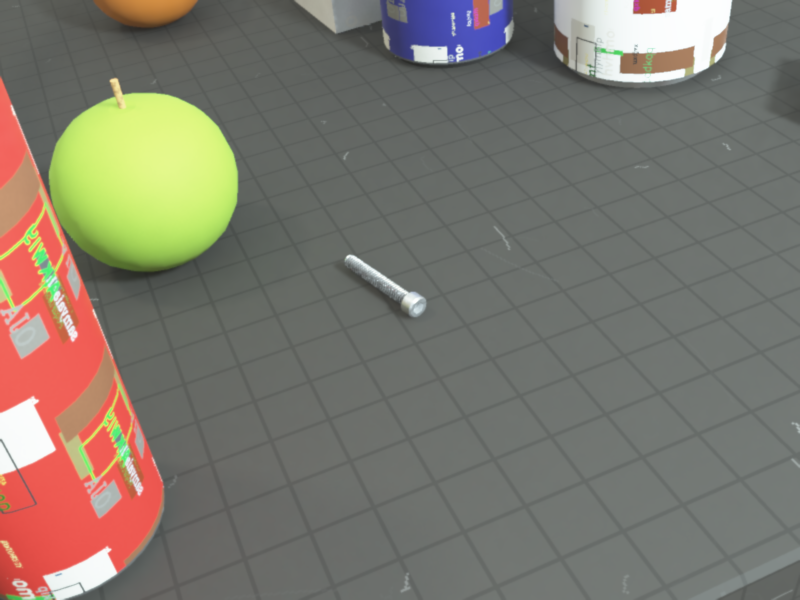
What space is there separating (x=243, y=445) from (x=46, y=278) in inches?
3.88

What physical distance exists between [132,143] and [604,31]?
21.3 centimetres

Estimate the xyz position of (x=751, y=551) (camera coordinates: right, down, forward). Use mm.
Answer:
(88, 63, 231)

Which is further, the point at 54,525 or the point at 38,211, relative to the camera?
the point at 54,525

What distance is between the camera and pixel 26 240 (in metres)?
0.185

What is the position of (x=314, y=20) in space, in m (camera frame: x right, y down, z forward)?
(-0.048, -0.156, 0.516)

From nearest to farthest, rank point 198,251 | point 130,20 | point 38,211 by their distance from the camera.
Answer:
point 38,211 → point 198,251 → point 130,20

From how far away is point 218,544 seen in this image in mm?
248

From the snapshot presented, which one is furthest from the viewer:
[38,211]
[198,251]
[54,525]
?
[198,251]

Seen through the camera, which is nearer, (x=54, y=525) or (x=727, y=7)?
(x=54, y=525)

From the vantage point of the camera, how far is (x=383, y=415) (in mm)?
278

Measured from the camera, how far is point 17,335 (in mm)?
189

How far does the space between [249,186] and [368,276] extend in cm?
9.1

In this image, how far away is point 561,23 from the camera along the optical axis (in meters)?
0.424

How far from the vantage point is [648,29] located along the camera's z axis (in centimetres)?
39.6

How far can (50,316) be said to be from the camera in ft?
0.640

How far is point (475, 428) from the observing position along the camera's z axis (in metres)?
0.271

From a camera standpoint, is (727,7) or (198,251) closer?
(198,251)

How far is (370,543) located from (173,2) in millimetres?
364

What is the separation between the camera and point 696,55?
0.408 metres

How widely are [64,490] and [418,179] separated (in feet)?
0.680

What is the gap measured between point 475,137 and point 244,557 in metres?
0.222

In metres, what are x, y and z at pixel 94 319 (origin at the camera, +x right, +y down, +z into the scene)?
(-0.072, 0.005, 0.217)
